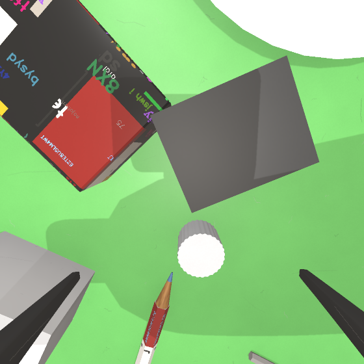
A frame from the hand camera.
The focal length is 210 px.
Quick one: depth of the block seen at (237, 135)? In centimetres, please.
Estimated at 7 centimetres.
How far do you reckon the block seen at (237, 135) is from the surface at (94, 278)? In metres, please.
It's about 0.13 metres.
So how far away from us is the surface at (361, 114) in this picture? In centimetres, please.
The camera is 12 centimetres from the surface at (361, 114).
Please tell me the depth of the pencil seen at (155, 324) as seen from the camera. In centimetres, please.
Estimated at 13 centimetres.
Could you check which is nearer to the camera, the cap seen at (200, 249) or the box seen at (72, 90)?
The box, I think.
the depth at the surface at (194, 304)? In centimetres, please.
Maybe 14 centimetres.
